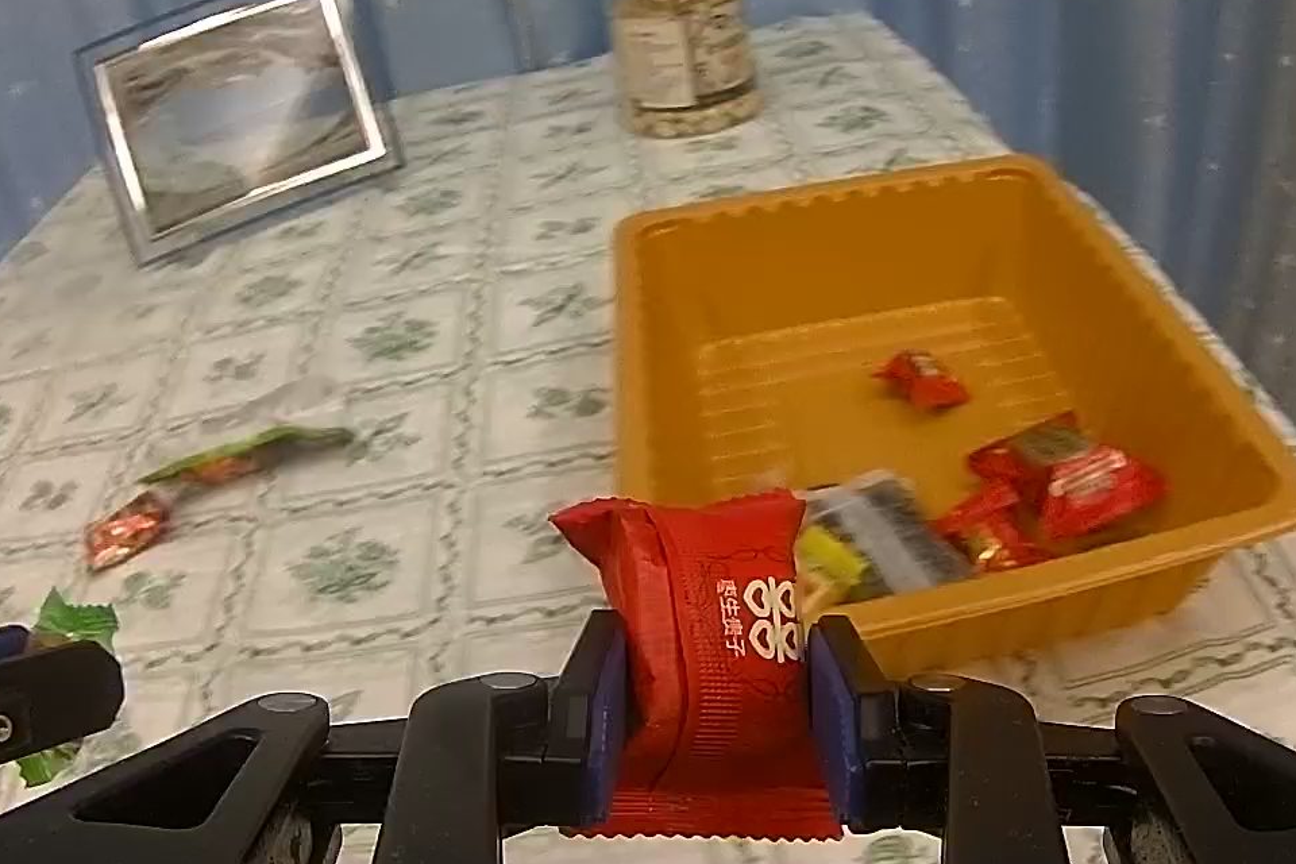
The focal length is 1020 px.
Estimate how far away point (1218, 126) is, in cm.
114.2
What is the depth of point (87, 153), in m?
0.920
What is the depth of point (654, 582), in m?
0.140
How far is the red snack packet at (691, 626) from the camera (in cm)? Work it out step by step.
Real size ≈ 4.8 cm
Opposite edges: (683, 508), (708, 838)
Size in the image = √((708 - 683)² + (838 - 508)²) = 331 px
Distance = focal length × real size / size in the image = 1020 × 4.8 / 331 = 14.8 cm
